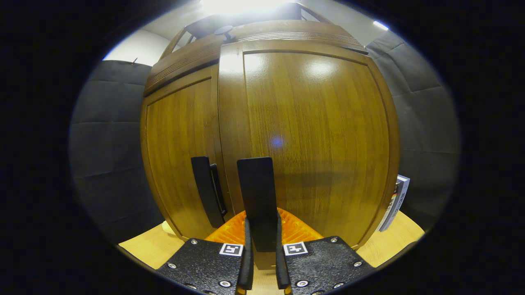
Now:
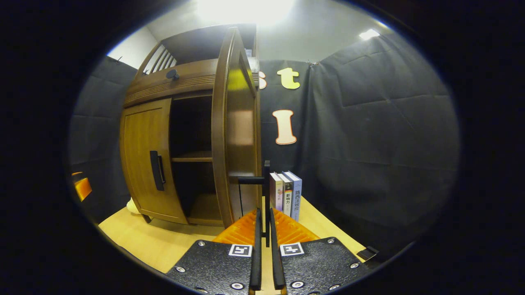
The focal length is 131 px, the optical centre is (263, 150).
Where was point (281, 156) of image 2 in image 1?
hidden
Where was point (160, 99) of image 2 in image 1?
[204, 67]
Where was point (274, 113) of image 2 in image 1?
hidden
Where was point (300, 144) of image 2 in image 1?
hidden
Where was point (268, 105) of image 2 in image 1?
hidden
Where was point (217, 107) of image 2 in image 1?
moved
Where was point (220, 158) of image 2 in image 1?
moved
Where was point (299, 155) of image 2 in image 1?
hidden
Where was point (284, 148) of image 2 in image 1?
hidden
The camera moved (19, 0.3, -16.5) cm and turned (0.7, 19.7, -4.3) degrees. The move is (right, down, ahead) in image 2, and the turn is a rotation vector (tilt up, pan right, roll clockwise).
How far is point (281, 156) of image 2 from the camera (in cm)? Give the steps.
Same point in image 1: hidden, so can't triangulate
Estimated depth ≈ 104.5 cm
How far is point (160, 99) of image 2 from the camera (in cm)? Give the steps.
Same point in image 1: (204, 67)
Lens distortion: too large to triangulate
Estimated depth ≈ 30.6 cm
